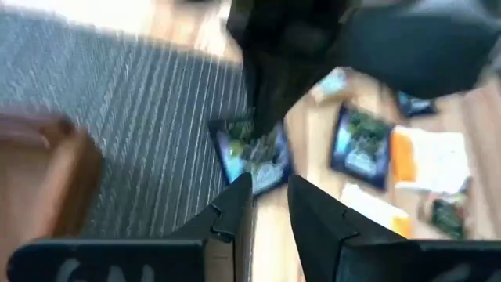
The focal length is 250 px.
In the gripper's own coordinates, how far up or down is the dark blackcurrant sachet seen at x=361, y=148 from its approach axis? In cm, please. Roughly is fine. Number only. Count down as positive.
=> 3
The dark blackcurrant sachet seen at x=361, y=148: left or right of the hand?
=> right
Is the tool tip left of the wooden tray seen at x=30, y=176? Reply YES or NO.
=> NO
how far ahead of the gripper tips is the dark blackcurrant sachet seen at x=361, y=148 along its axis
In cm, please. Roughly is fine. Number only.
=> 13
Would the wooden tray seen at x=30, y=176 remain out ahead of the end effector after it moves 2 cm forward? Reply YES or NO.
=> YES
